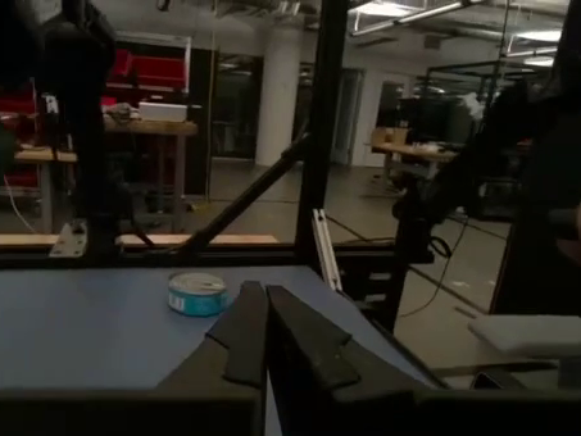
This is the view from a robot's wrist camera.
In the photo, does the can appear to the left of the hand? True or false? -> True
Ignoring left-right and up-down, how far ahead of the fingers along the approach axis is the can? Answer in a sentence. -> The fingertips would come level with the can after a forward move of 15.4 inches.
